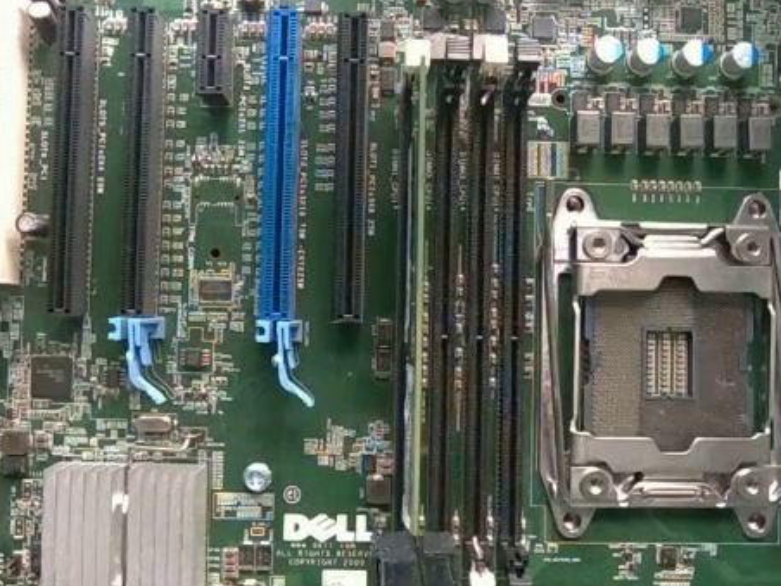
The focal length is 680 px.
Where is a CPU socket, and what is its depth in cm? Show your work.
Position in the image: (666, 382)
Edge pixels: (669, 223), (669, 507)
Size in pixels = 507 - 223 = 284 px
Physical size: about 8.4 cm
Distance from the camera = focal length * physical size / size in pixels = 680 * 8.4 / 284 = 20.1 cm
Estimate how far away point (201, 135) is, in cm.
20.4
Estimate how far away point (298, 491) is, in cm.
20.1
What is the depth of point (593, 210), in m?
0.206
